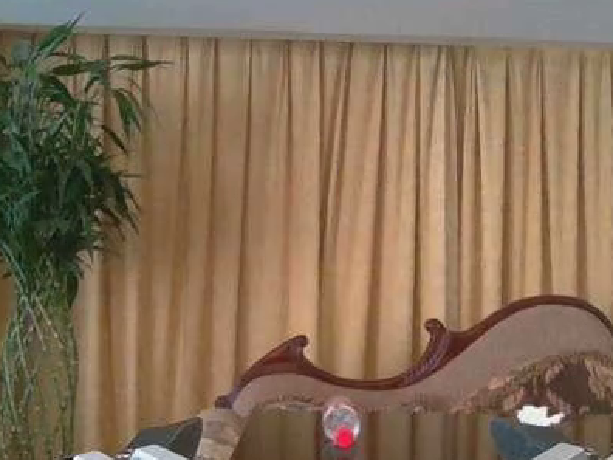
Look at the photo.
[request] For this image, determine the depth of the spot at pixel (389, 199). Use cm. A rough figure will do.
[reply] approx. 314 cm
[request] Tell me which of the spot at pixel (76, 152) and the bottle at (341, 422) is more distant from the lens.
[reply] the spot at pixel (76, 152)
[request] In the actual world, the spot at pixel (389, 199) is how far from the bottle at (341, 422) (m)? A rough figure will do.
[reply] approx. 2.17 m
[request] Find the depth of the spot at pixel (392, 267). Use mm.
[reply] approx. 3088 mm
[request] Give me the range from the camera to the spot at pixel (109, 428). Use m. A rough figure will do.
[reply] approx. 2.97 m
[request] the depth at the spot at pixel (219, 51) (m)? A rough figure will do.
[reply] approx. 3.20 m
